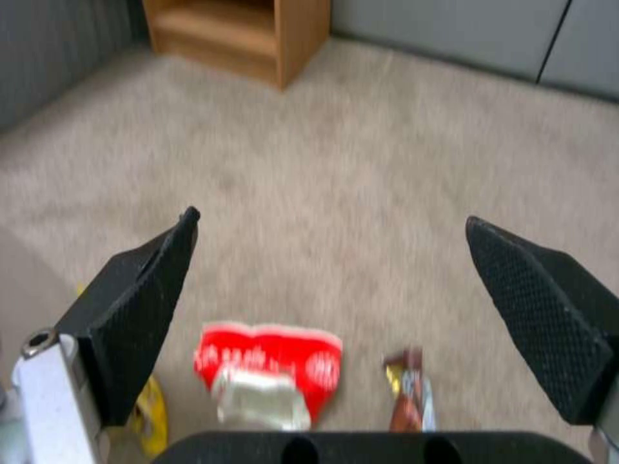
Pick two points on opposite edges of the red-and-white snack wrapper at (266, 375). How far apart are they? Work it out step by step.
Actual size ~ 14.2 cm
Endpoints: (194, 367), (337, 384)
Size in pixels = sqrt((337 - 194)**2 + (384 - 367)**2) = 144 px
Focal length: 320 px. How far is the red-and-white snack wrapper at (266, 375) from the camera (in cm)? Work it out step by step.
Depth = focal length * actual size / size in pixels = 320 * 14.2 / 144 = 31.6 cm
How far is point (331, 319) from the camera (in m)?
0.39
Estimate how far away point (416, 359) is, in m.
0.34
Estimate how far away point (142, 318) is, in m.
0.08
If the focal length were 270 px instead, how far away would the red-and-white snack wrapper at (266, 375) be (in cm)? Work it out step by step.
Depth = focal length * actual size / size in pixels = 270 * 14.2 / 144 = 26.6 cm
